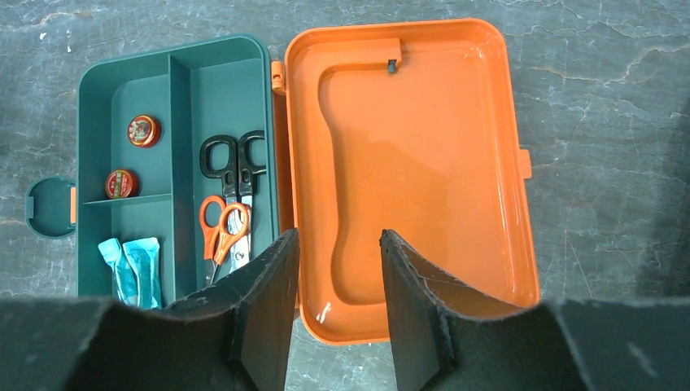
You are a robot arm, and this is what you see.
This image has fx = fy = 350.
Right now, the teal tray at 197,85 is 19.9 centimeters from the gripper tips.
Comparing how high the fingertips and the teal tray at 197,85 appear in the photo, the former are lower.
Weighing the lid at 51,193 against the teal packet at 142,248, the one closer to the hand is the teal packet.
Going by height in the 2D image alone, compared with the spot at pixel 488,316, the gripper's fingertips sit higher.
